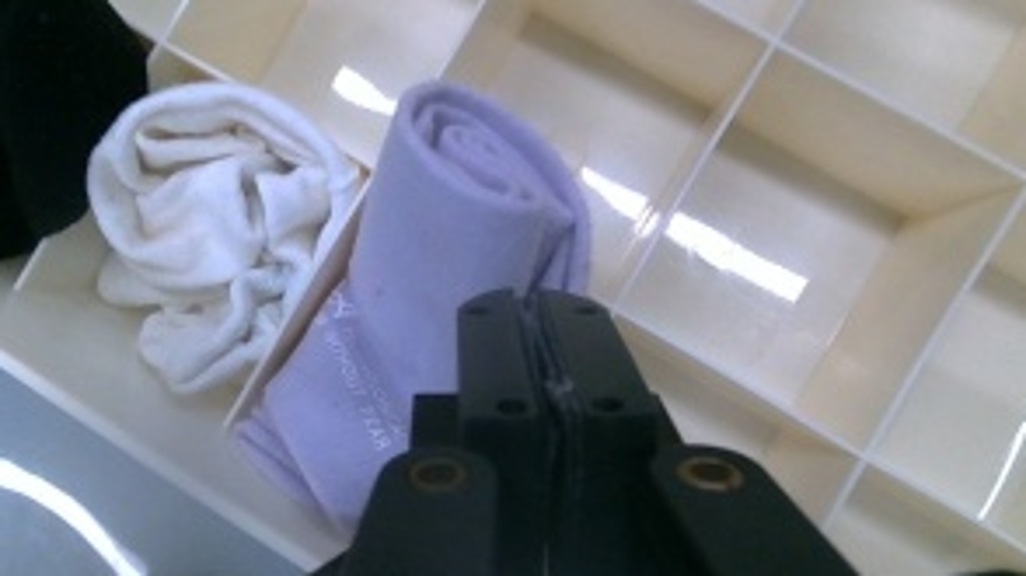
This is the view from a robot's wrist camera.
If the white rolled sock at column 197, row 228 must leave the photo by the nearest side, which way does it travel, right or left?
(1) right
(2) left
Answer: 2
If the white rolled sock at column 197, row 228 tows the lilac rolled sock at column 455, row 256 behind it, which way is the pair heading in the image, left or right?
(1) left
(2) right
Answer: 1
